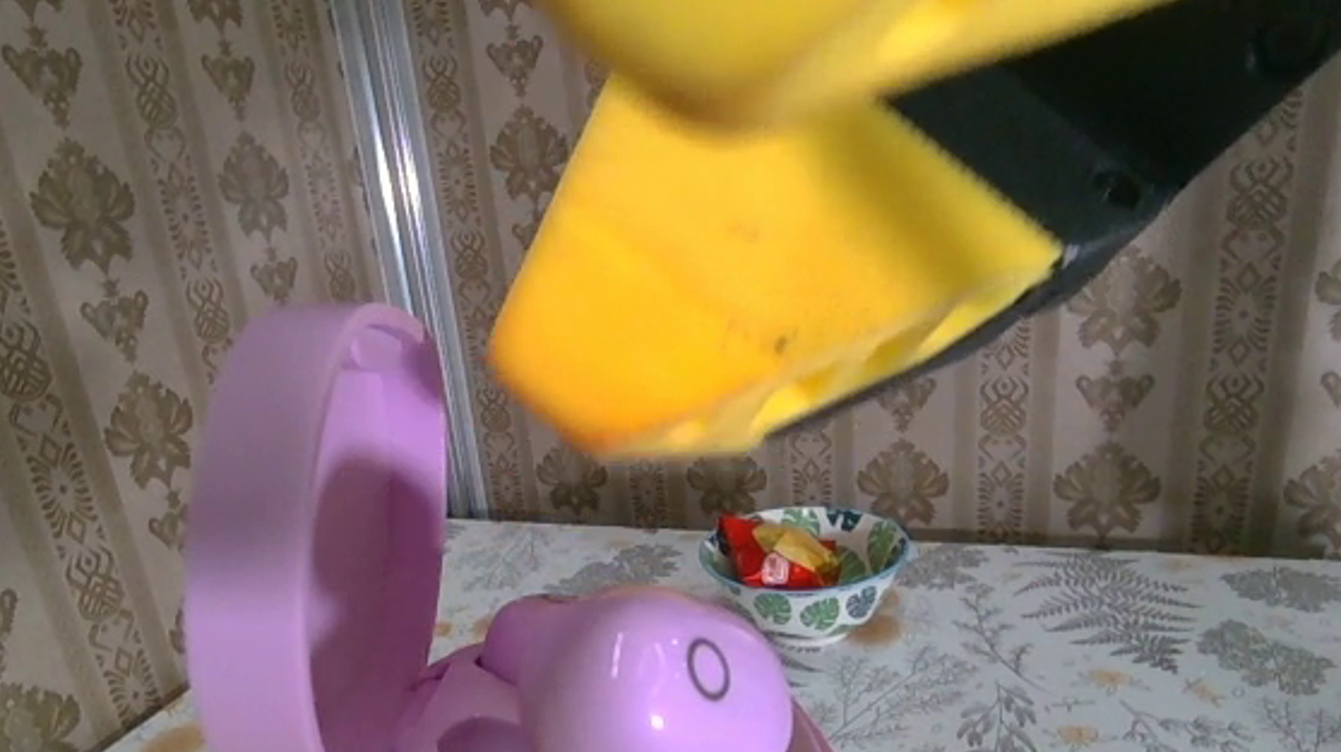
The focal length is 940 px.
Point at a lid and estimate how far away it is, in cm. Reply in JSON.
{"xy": [263, 587], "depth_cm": 5.7}
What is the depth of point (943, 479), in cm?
70.8
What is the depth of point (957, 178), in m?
0.101
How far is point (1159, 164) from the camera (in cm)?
10.8
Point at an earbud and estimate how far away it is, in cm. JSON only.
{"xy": [657, 707], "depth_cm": 5.8}
